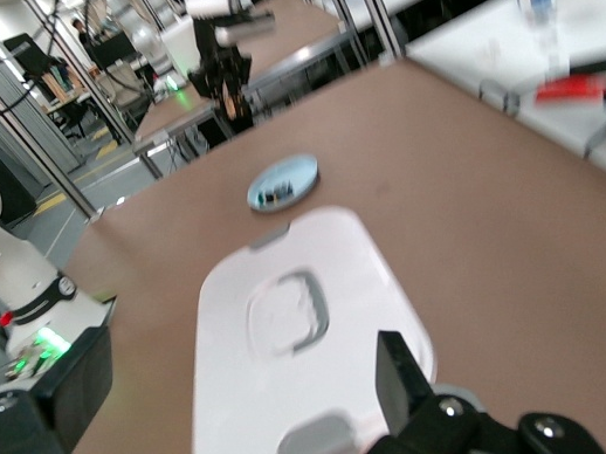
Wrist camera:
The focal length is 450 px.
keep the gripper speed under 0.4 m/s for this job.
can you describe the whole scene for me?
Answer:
a brown tabletop fills most of the view, with a white plastic lid-like object with rounded corners in front and a small light blue oval dish behind it. black gripper fingers show at the bottom edge, and part of a white robot arm with a green light is on the left. more tables and robot equipment are in the background.
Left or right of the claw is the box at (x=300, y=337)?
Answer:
right
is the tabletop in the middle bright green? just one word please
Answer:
no
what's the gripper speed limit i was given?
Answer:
the gripper speed limit is 0.4 m/s.
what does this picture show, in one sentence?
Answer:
it shows a robot workspace with a white plastic lid-like object and a small blue oval dish on a brown table.
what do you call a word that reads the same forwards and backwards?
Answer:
it's called a palindrome.
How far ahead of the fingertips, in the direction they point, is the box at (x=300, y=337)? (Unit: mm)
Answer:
291
